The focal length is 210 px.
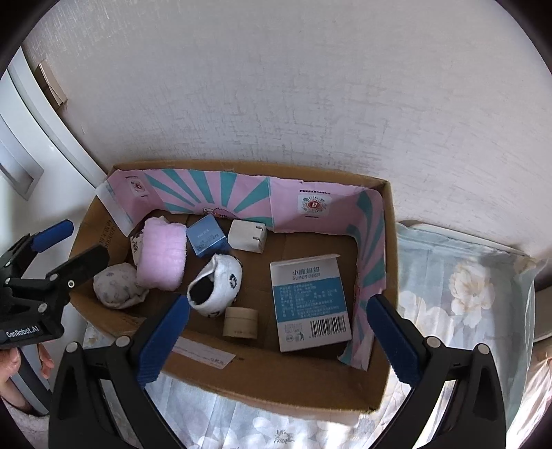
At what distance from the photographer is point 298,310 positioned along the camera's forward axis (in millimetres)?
181

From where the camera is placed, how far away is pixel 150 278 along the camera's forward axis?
0.641 ft

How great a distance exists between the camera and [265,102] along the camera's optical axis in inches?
5.15

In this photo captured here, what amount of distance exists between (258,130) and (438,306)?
271 millimetres

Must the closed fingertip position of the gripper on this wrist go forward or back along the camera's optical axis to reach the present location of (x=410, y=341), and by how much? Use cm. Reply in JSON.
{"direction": "back", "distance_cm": 6.6}

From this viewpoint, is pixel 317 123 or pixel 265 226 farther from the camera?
pixel 265 226

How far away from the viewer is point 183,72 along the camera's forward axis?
0.369 ft

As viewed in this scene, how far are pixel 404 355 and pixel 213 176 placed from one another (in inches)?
7.67

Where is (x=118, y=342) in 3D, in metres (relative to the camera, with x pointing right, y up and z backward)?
(-0.063, -0.044, -0.060)

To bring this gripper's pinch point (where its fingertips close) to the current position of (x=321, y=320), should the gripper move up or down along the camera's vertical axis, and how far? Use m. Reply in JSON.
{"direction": "down", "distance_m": 0.040}

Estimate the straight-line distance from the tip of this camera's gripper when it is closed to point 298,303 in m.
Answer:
0.064

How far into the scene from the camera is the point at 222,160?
179 mm

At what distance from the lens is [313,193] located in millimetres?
177

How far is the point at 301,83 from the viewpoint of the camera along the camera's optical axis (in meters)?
0.112

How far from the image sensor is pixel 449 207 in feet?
0.533

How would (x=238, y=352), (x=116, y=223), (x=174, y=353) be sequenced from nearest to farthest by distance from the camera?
(x=174, y=353) → (x=238, y=352) → (x=116, y=223)

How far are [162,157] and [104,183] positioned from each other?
8.7 cm

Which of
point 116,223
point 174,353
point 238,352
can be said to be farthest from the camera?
point 116,223

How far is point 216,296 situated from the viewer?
189 mm

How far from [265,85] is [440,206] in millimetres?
197

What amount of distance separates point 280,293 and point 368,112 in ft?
0.544

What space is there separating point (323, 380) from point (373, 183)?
15.5 cm

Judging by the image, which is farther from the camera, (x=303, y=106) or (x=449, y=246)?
(x=449, y=246)

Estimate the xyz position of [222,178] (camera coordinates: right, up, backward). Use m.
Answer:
(-0.049, 0.052, -0.188)

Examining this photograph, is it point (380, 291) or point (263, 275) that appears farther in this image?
point (263, 275)

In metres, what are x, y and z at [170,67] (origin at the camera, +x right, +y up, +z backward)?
(-0.079, 0.126, -0.108)

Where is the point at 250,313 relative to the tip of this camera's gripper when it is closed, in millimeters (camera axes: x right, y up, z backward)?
(-24, -40, -65)
